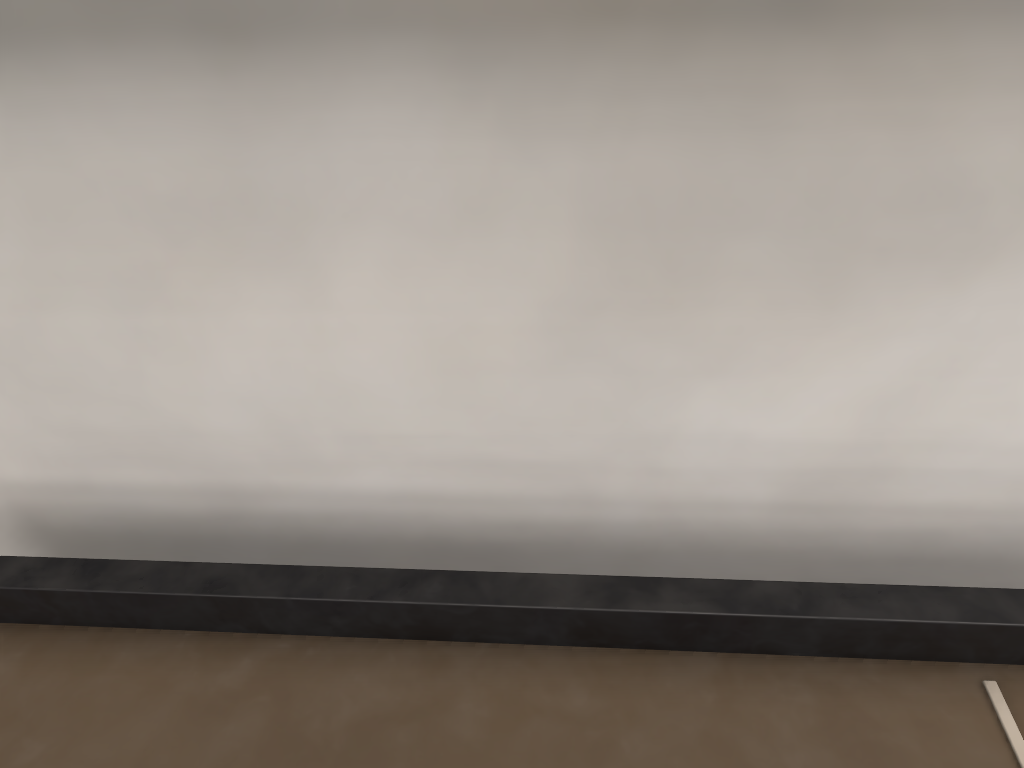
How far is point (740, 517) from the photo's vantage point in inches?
33.85

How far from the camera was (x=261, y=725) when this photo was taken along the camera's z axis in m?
0.581

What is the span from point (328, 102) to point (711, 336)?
39.7 cm

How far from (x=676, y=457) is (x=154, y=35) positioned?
61.5cm

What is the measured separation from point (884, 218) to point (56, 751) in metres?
0.776

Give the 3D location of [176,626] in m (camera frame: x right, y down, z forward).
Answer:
(-0.285, 0.206, 0.650)

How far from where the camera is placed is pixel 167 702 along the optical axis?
60.0cm

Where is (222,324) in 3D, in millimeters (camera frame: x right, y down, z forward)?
(-288, -59, 759)

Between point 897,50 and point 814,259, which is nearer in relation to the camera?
point 897,50

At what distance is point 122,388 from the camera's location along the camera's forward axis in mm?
819

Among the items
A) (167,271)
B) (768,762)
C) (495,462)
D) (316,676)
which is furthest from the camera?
(495,462)

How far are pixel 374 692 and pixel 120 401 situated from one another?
0.453 meters

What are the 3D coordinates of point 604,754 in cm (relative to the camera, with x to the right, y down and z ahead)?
(6.7, 26.7, 55.0)

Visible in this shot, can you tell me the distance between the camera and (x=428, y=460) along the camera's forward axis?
0.846 metres

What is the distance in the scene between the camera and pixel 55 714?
0.596 meters

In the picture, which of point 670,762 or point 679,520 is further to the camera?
point 679,520

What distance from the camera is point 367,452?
846 millimetres

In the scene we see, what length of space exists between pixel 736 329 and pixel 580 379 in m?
0.157

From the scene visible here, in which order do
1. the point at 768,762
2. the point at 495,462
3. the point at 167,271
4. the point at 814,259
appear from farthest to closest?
1. the point at 495,462
2. the point at 167,271
3. the point at 814,259
4. the point at 768,762

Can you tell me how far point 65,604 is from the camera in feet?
2.111

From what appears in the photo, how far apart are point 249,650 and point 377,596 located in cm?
12.4

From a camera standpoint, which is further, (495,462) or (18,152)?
(495,462)

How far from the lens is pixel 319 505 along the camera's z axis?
2.965 feet
